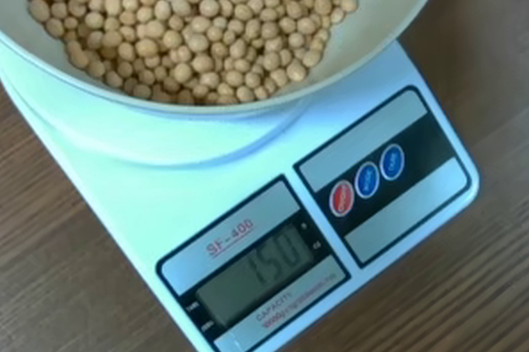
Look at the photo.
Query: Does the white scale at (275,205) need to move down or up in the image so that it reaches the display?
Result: down
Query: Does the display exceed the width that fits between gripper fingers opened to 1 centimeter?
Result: yes
